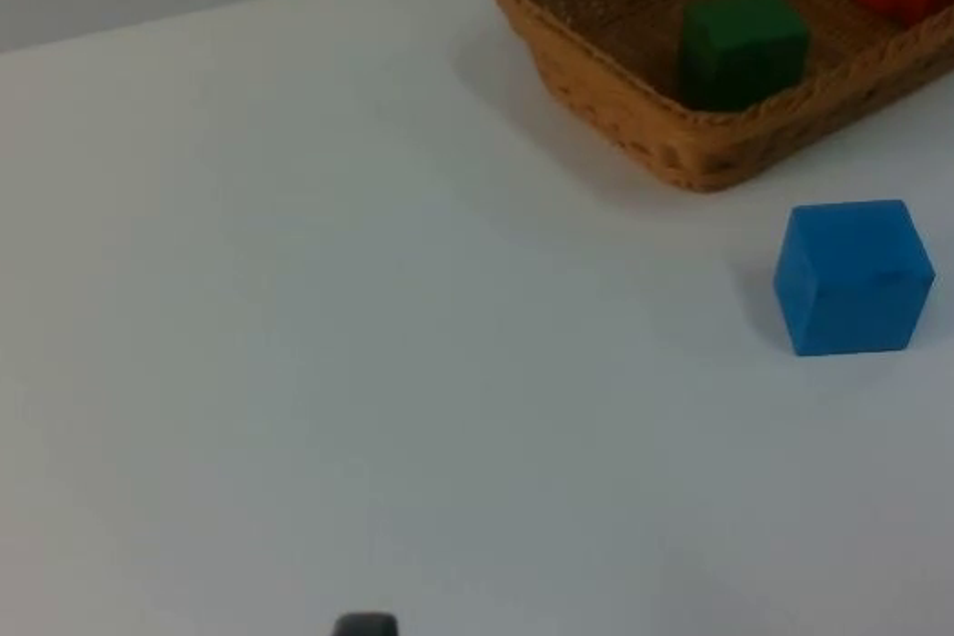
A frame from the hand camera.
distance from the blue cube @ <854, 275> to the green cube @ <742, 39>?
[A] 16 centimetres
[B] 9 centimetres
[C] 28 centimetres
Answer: A
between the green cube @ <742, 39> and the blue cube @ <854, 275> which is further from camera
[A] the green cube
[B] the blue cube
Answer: A
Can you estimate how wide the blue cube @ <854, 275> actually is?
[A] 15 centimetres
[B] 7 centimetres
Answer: B
